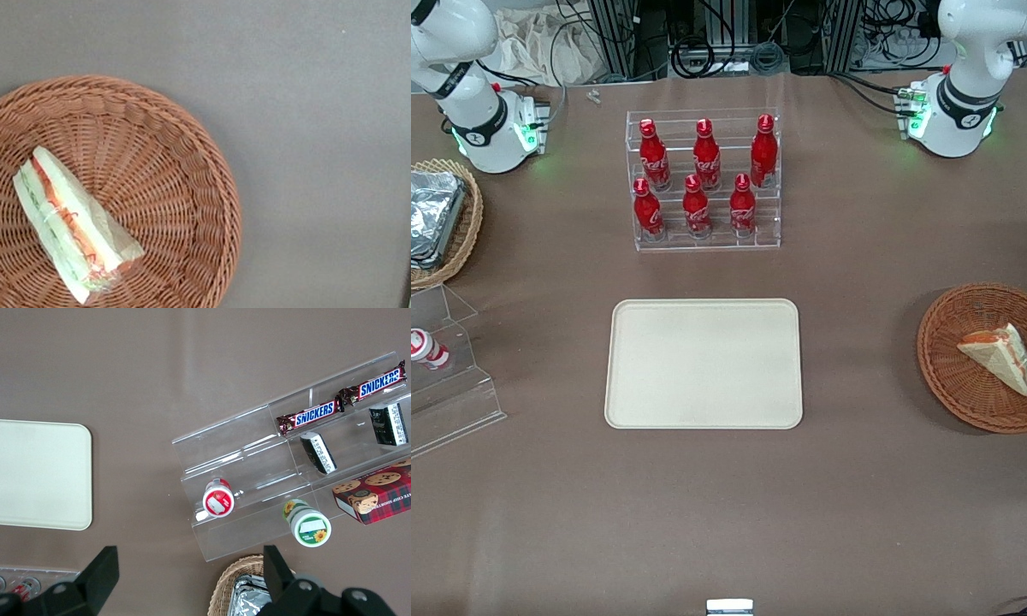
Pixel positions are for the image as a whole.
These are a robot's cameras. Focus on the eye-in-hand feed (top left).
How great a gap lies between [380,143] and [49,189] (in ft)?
1.136

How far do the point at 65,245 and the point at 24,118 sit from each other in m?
0.133

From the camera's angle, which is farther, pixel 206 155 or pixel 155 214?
pixel 155 214

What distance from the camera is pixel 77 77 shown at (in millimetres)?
424

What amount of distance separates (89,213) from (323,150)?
0.851 ft

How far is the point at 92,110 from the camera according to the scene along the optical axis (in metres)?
0.464

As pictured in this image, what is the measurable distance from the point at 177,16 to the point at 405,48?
236mm

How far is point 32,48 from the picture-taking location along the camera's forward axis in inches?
18.30

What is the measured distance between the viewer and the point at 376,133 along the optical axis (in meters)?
0.541

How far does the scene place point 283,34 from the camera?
50.8cm

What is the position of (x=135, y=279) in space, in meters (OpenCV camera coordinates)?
(-0.075, 0.133, 0.508)

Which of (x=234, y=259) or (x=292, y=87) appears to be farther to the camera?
(x=292, y=87)

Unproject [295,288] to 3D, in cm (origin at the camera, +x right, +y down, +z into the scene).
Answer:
(9.9, 15.0, 55.3)

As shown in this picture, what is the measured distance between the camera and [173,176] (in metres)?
0.494

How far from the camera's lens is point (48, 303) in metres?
0.494

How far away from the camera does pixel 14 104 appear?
1.364ft
